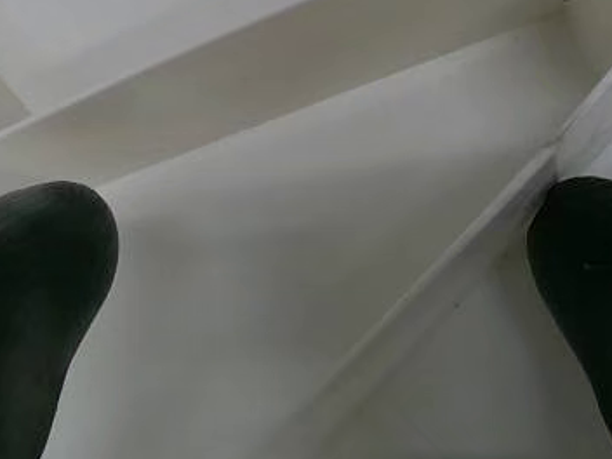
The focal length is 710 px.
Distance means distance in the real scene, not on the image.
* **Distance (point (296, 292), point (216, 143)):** 3.2 cm.
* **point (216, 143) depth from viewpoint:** 12.8 cm.
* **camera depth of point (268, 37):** 12.1 cm.
